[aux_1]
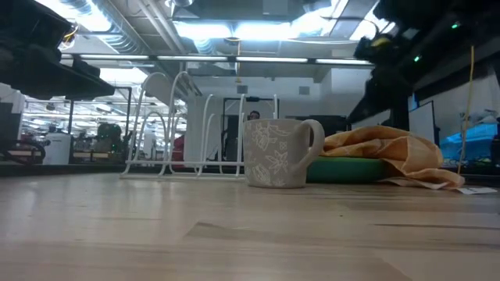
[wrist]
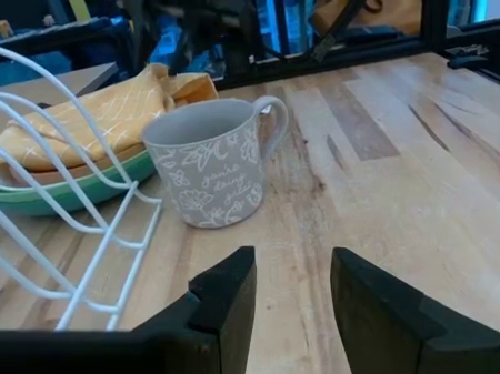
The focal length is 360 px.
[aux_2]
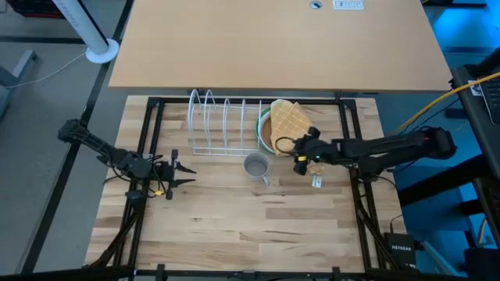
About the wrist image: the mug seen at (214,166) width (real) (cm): 13.4
